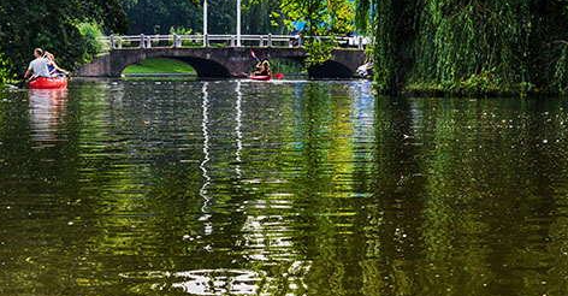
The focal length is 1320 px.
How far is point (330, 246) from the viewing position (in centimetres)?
794

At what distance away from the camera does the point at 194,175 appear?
1244 centimetres

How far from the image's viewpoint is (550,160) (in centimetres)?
1417

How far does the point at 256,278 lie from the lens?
6774 mm

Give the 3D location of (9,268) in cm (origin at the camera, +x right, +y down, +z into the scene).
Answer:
(-147, 65, 700)

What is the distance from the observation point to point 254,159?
1433cm

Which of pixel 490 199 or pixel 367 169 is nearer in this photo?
pixel 490 199

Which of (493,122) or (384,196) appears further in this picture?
(493,122)

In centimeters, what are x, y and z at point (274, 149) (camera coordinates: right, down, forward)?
(-11, 2, 1579)

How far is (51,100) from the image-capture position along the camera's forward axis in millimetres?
32395

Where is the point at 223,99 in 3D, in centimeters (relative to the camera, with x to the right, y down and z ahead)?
(-165, -132, 3582)

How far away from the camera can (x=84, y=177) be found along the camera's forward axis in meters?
12.2

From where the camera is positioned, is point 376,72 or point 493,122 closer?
point 493,122

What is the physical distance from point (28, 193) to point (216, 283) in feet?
14.7

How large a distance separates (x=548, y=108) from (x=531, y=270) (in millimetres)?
18380

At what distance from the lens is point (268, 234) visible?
842 cm

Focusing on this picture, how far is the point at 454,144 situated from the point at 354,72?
6187 cm

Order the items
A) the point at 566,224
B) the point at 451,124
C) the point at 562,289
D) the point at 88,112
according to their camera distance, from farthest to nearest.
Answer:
the point at 88,112 > the point at 451,124 > the point at 566,224 > the point at 562,289

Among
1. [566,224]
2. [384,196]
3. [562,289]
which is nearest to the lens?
[562,289]

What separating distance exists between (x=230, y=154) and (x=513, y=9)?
571 inches

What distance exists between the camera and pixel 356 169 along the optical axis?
519 inches

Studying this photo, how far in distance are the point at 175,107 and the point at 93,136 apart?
10.8 meters

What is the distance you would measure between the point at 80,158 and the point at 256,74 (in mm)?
48493
